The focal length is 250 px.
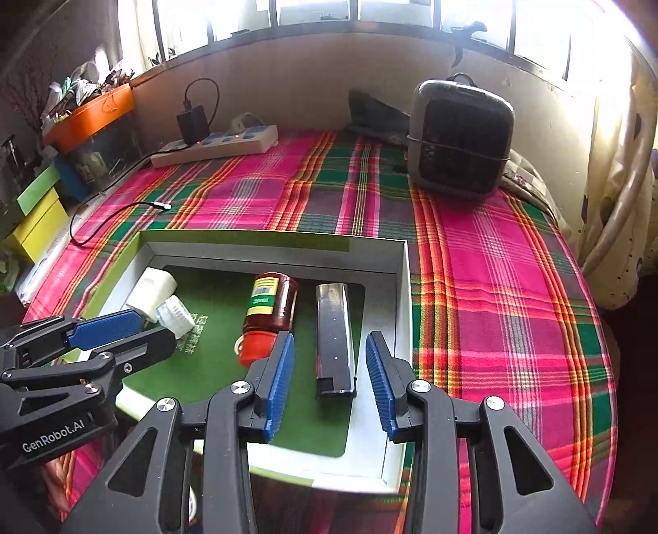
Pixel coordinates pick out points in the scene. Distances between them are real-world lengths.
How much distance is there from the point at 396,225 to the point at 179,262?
207 mm

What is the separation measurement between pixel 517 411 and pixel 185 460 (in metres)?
0.185

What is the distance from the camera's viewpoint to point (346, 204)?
9.93 inches

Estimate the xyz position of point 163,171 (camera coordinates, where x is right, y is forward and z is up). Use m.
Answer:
(-0.305, 0.367, 0.194)

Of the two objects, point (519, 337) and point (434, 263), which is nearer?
point (519, 337)

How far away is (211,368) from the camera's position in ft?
0.481

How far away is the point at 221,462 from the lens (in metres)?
0.046

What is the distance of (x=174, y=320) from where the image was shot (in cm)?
14.5

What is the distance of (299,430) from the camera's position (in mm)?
123

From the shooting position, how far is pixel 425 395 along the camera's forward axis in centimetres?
7.2

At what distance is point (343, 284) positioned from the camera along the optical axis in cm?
17.2

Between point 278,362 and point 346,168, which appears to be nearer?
point 278,362

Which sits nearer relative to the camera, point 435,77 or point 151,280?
point 151,280

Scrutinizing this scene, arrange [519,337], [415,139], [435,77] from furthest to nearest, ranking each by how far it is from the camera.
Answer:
[435,77], [415,139], [519,337]

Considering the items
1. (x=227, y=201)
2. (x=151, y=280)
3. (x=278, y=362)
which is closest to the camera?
(x=278, y=362)

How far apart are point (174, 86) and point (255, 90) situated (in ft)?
0.673

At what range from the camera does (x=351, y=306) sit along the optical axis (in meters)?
0.171

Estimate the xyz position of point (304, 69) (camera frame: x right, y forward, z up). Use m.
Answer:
(-0.041, 0.329, 0.356)

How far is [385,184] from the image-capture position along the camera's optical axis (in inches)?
11.04

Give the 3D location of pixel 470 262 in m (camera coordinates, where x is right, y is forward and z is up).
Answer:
(0.127, 0.199, 0.012)

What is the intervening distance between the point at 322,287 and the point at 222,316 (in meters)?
0.076

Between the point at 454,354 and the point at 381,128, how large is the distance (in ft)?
1.206

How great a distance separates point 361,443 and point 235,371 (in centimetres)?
8.9
